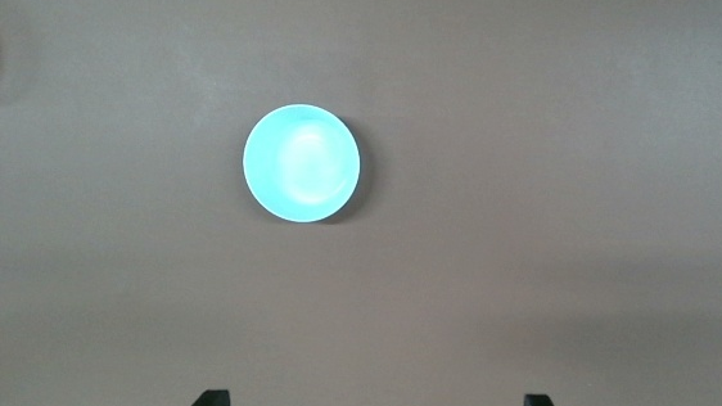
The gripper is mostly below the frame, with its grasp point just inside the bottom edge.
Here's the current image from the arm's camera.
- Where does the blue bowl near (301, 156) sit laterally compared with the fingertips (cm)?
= 11.0 left
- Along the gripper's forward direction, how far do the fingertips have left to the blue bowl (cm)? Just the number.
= 39.8
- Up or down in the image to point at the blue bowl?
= up
